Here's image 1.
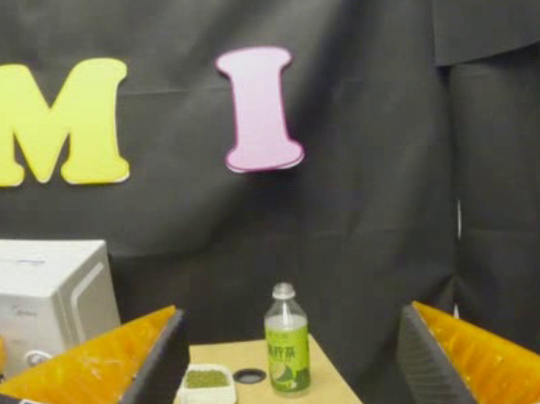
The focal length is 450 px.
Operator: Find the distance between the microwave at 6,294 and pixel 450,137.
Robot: 951 mm
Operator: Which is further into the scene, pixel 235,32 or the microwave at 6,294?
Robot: pixel 235,32
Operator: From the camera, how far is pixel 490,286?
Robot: 863 mm
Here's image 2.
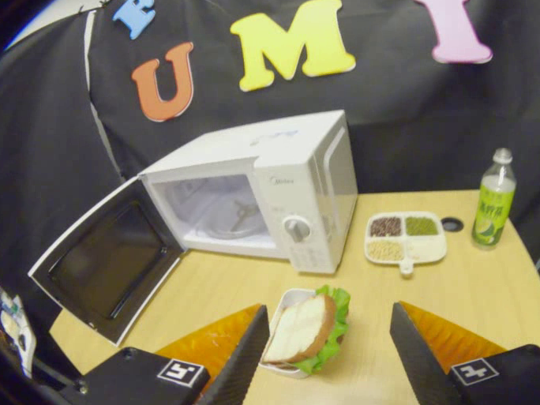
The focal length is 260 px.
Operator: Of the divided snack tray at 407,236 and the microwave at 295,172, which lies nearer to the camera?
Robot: the microwave
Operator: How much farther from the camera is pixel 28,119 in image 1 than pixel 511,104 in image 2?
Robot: 449 mm
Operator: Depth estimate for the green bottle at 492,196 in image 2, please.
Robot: 289 mm
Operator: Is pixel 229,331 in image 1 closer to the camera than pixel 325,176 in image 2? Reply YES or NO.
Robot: NO
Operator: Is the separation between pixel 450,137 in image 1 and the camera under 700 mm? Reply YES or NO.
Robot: NO
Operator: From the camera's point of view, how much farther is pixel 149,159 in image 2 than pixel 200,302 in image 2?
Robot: 504 mm
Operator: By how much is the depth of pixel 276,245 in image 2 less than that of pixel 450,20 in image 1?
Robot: 397 mm
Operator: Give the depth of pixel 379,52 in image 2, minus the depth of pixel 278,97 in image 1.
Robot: -397 mm
